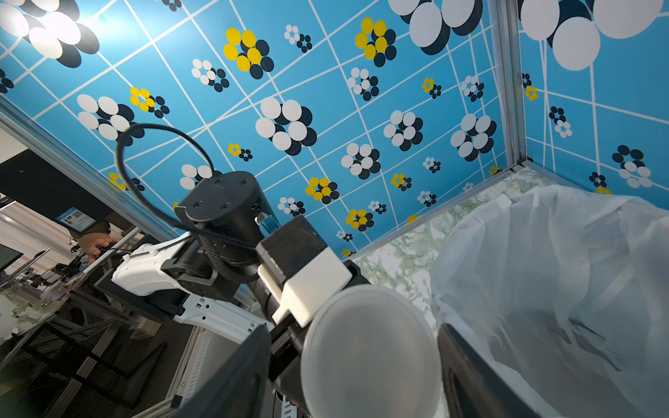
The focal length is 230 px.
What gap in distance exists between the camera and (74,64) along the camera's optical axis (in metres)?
0.45

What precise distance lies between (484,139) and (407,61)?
1.059ft

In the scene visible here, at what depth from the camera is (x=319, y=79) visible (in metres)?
0.54

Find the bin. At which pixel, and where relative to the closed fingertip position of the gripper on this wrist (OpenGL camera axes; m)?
[543, 271], offset (0.288, -0.042, -0.251)

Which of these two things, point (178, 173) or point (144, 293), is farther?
point (178, 173)

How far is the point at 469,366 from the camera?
75mm

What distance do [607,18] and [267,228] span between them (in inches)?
23.34

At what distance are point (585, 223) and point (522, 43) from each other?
0.46 m

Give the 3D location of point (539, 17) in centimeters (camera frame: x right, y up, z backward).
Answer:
(38.6, 35.4, -47.0)

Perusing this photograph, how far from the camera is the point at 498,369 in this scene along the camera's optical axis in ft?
0.70

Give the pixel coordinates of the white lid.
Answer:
(369, 354)

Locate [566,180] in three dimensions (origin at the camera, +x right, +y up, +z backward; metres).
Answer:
(0.554, 0.055, -0.593)

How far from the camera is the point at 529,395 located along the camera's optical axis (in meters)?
0.19

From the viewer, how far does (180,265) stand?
24.7cm

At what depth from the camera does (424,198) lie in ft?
2.49

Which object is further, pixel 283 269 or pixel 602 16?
pixel 602 16

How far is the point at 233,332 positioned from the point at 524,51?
848 mm

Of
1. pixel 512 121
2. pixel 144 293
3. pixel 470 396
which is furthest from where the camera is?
pixel 512 121

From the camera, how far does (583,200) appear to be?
0.870 ft
